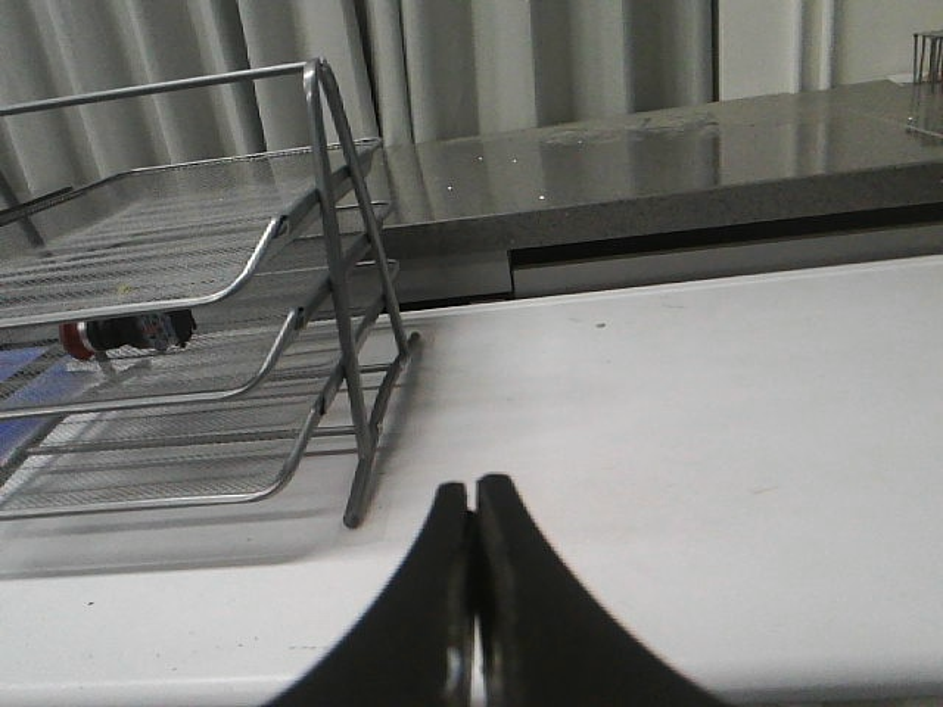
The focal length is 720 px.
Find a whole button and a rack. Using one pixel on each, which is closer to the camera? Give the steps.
Whole button: pixel (130, 333), depth ~ 47.9 cm
Rack: pixel (223, 296), depth ~ 38.3 cm
Compare the depths: 38.3 < 47.9
Closer to the camera: rack
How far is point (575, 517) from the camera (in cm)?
43.0
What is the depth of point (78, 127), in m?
1.33
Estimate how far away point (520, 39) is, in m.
1.19
